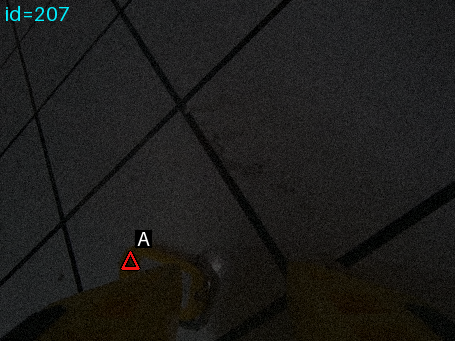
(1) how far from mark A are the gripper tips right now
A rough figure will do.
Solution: 57 mm
